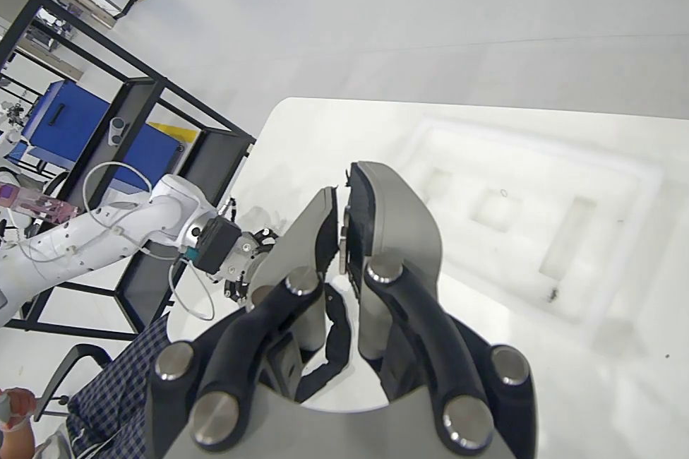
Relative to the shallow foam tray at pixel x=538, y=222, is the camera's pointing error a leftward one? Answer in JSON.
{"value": "yes"}
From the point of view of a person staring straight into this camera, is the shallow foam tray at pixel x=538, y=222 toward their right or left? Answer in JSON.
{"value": "left"}
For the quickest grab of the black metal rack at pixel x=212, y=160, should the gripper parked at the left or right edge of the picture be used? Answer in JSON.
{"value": "left"}
